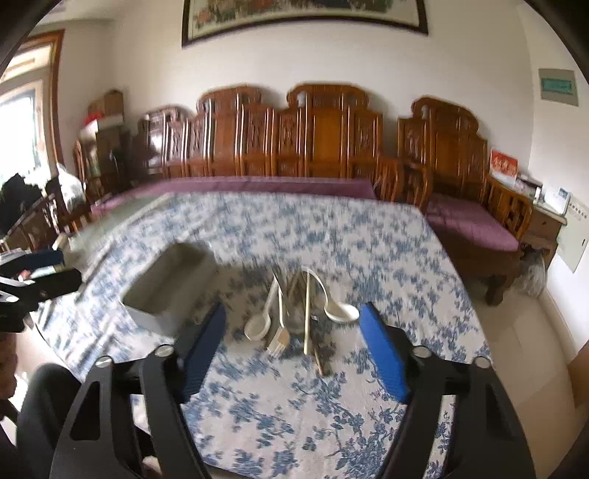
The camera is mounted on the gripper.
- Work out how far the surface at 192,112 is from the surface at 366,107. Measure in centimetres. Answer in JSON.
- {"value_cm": 127.8}
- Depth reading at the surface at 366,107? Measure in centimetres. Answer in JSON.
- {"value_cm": 115.2}
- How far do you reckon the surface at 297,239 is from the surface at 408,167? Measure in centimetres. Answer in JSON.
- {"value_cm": 68.6}
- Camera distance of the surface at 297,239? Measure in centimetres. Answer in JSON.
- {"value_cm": 56.7}
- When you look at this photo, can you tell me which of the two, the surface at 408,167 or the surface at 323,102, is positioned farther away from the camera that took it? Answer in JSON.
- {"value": "surface at 323,102"}
